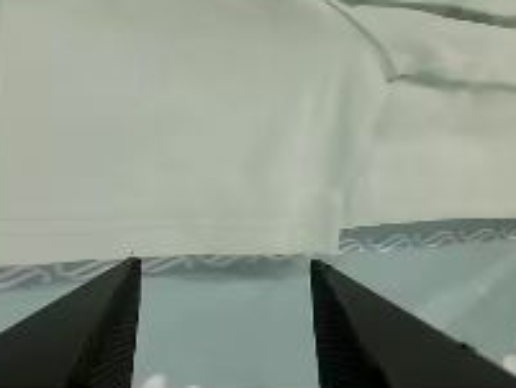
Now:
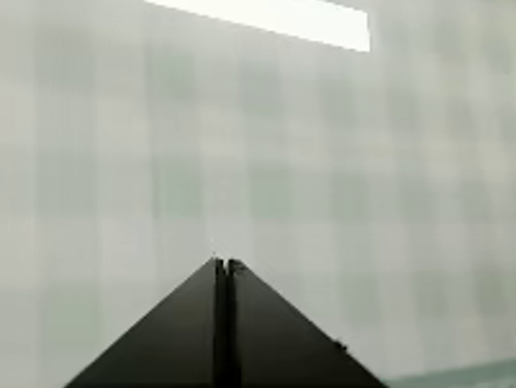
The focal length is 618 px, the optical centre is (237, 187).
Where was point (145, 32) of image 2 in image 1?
out of view
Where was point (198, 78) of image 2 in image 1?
out of view
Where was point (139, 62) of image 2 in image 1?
out of view
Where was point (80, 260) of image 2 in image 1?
[172, 33]
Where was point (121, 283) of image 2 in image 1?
[221, 68]
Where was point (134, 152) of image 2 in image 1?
out of view
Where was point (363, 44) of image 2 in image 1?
out of view
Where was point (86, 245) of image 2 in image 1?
[179, 13]
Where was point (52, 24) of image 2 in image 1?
out of view
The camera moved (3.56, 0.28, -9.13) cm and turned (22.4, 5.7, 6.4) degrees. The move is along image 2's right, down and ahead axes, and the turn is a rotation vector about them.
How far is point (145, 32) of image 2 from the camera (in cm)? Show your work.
Same point in image 1: out of view, so can't triangulate
Depth by eye ~ 43.5 cm
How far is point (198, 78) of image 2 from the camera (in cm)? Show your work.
Same point in image 1: out of view, so can't triangulate
Depth by eye ~ 45.1 cm
